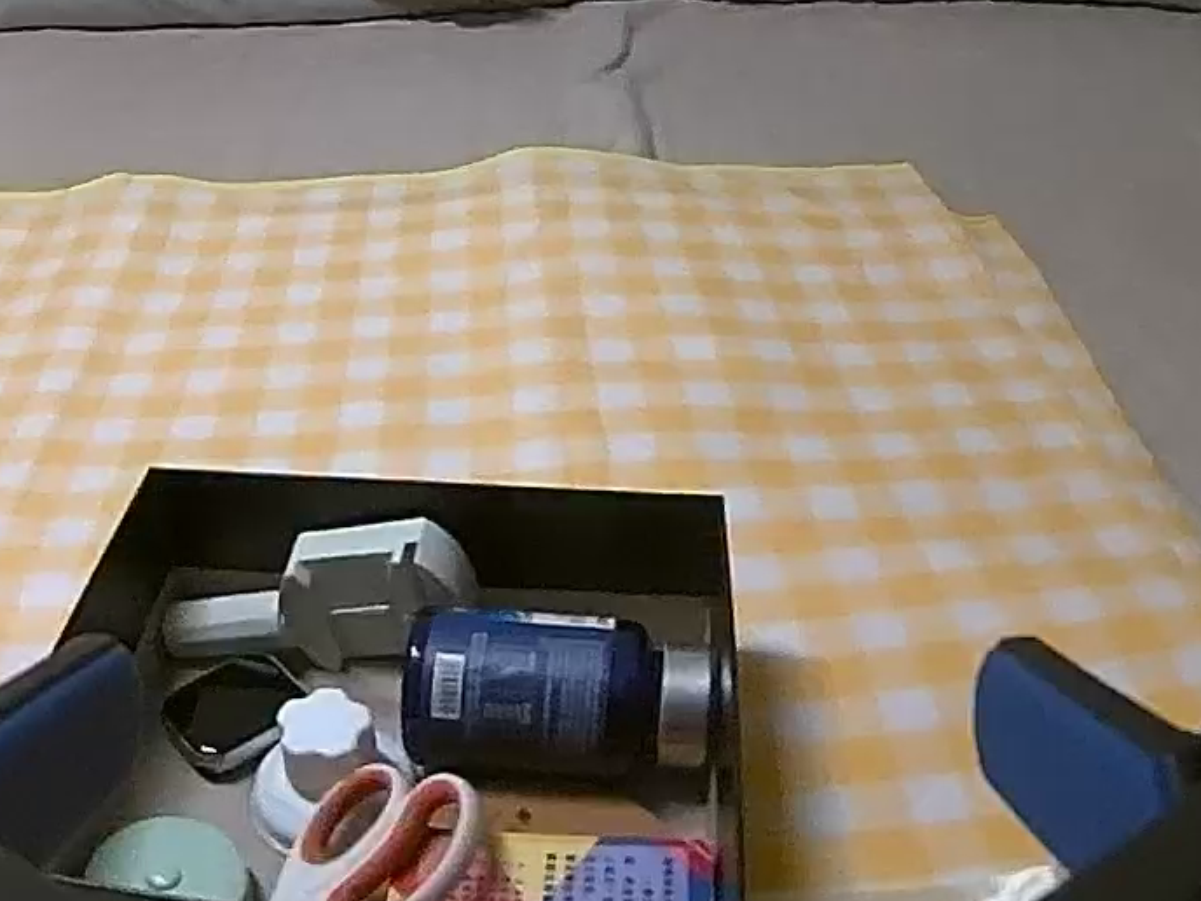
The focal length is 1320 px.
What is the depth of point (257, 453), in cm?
60.3
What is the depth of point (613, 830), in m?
0.409
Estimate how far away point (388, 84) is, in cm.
104.7
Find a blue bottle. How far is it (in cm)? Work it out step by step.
Position in the image: (543, 695)
Opposite edges: (402, 688), (718, 701)
Apparent span = √((718 - 402)² + (701 - 688)²) = 316 px
Actual span ≈ 10.5 cm
Depth = focal length × actual span / apparent span = 1320 × 10.5 / 316 = 43.9 cm
